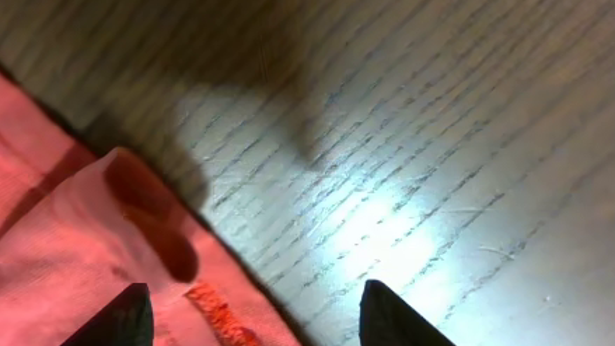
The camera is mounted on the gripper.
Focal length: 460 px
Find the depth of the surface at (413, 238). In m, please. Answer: Approximately 0.130 m
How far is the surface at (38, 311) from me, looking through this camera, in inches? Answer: Approximately 5.0 in
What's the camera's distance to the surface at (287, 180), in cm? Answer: Approximately 11.9 cm
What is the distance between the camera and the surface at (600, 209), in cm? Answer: Approximately 13.2 cm
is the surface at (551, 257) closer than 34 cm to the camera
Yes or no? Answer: Yes
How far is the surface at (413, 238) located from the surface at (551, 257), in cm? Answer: Approximately 4.0 cm
